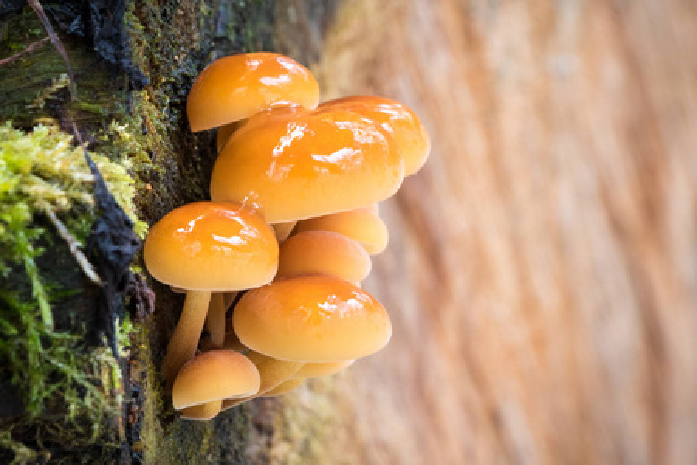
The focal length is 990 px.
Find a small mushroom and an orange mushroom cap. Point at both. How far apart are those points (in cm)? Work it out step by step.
Small mushroom: pixel (208, 264), depth ≈ 20.6 cm
Orange mushroom cap: pixel (307, 163), depth ≈ 21.6 cm
Offset across the image ≈ 3.0 cm
Depth offset = 21.6 - 20.6 = 1.0 cm
Total distance = √(offset across the image² + depth offset²) = √(3.0² + 1.0²) = 3.2 cm
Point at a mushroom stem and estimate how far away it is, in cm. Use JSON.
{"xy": [186, 334], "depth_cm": 23.2}
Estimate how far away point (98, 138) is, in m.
0.223
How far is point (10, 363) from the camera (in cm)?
19.1
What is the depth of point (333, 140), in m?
0.219
